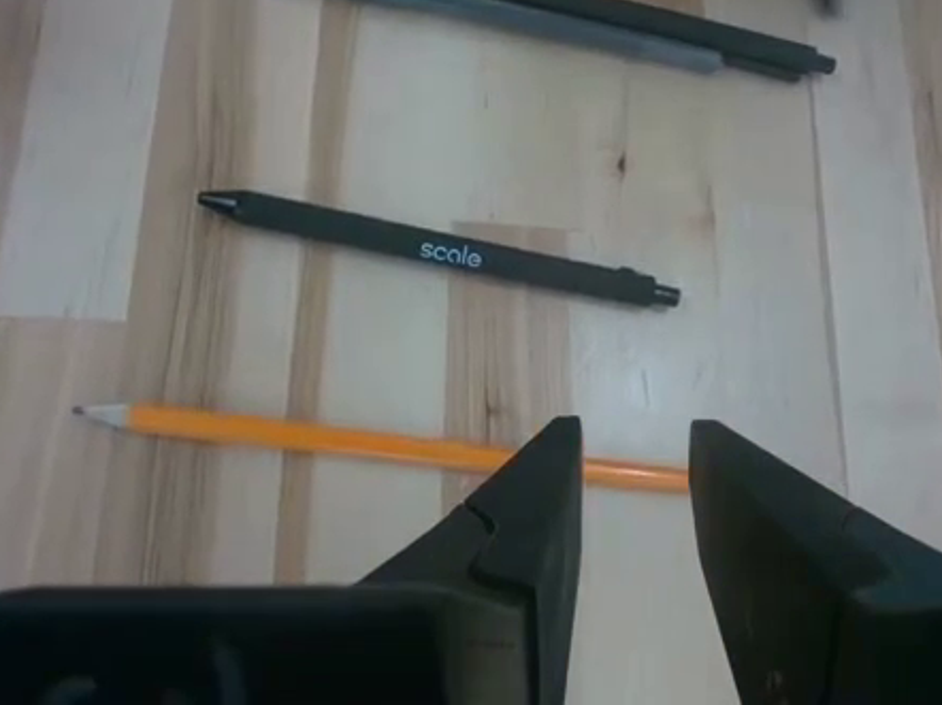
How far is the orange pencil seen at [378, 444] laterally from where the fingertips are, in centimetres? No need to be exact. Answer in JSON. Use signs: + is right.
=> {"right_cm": -6}
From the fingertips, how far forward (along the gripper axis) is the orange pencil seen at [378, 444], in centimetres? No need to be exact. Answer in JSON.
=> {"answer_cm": 7}
